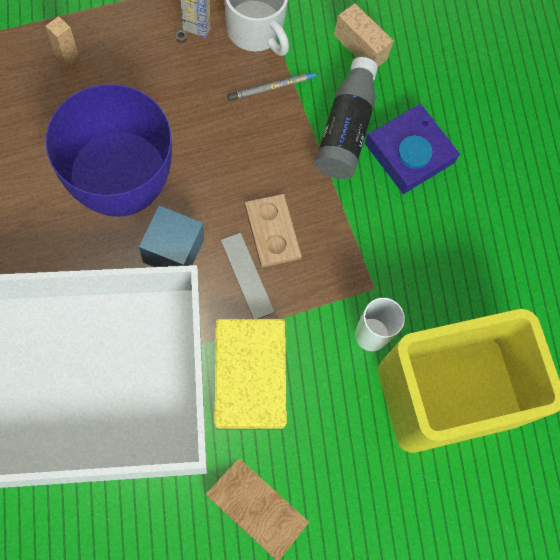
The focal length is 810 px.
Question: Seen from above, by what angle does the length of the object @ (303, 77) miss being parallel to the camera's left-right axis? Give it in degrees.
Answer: 19

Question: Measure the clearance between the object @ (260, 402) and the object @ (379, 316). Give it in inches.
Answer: 3

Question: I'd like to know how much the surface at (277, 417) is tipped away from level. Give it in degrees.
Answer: 0

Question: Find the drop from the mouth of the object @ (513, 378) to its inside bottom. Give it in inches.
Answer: 4

